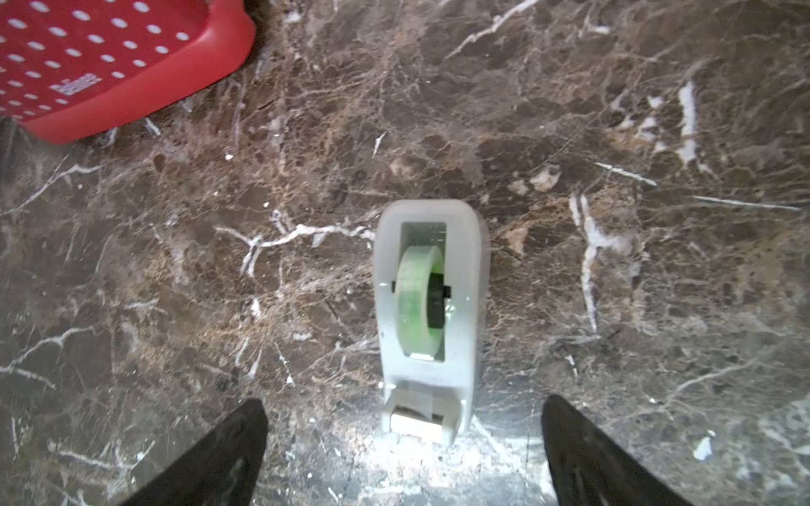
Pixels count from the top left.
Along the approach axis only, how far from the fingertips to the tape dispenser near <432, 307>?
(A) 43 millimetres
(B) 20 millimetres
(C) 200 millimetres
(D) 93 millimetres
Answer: A
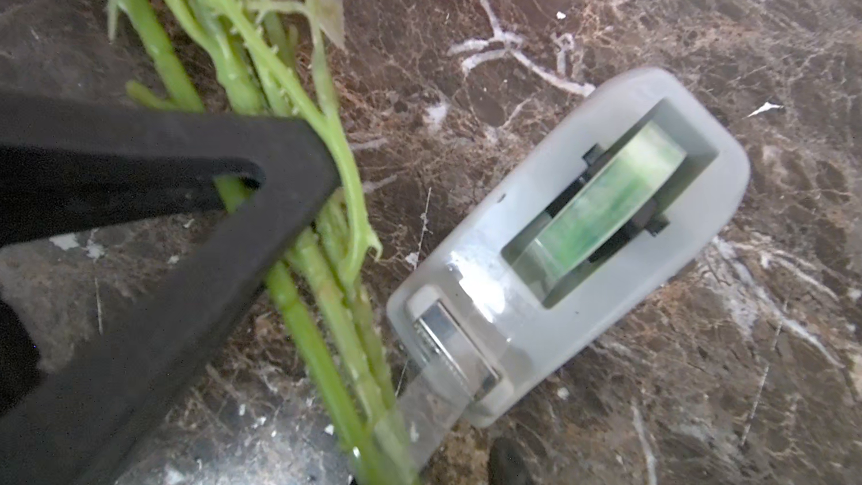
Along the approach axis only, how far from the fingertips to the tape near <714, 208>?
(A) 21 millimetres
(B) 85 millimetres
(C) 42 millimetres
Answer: C
